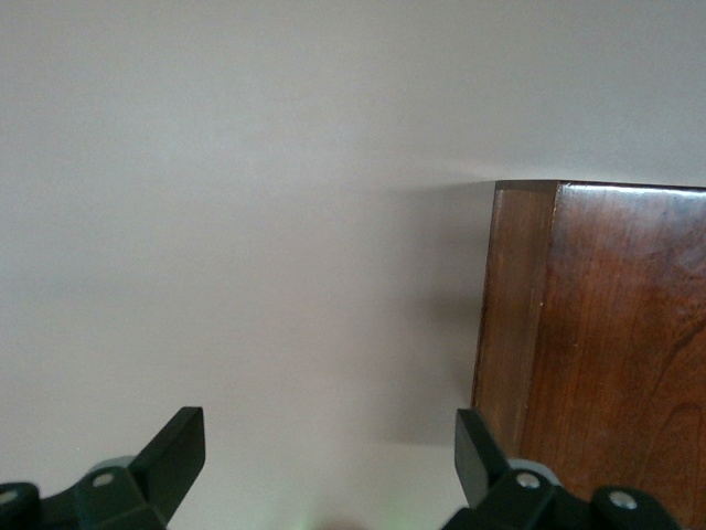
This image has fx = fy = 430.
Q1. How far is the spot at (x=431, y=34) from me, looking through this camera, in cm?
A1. 55.5 centimetres

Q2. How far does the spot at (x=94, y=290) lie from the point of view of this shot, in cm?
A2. 65.1 centimetres

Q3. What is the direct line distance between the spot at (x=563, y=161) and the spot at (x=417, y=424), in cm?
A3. 43.7 centimetres

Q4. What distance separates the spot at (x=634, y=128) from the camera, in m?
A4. 0.562 metres

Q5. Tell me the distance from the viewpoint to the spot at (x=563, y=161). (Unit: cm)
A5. 57.5 centimetres

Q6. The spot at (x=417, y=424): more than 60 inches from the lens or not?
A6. no

